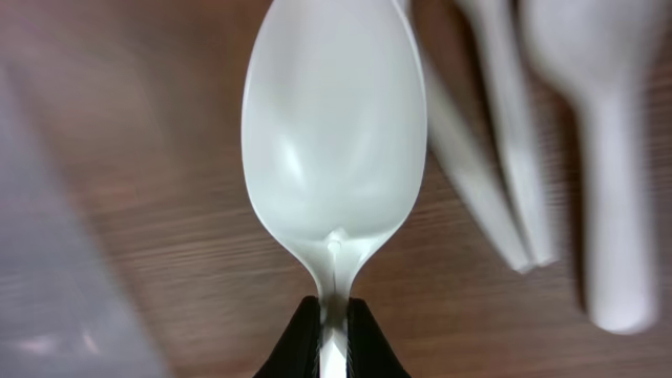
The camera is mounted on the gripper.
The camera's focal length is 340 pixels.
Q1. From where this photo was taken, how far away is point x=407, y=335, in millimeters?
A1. 150

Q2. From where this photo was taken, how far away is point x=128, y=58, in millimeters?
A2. 106

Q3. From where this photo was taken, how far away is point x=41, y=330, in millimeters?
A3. 154

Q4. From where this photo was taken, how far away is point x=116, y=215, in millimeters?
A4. 129

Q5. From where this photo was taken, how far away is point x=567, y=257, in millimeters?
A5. 131

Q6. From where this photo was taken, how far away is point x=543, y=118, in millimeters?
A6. 110

